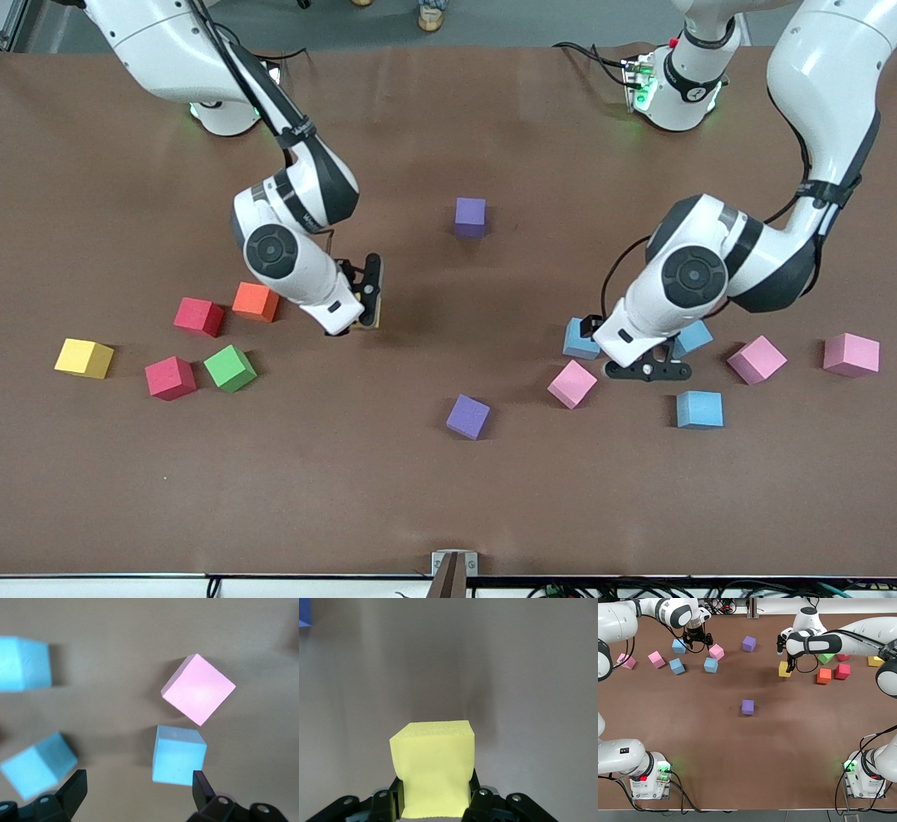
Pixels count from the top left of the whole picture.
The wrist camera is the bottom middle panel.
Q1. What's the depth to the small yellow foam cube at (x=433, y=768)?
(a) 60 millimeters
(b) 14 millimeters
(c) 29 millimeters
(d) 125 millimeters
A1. d

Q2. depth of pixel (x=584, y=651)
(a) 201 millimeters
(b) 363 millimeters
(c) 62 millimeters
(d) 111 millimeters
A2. a

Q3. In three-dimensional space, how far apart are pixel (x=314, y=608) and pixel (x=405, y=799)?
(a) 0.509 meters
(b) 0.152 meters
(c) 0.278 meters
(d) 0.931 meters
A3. c

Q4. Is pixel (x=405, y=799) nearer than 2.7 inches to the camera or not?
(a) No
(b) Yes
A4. a

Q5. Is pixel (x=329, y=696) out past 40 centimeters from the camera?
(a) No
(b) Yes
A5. a

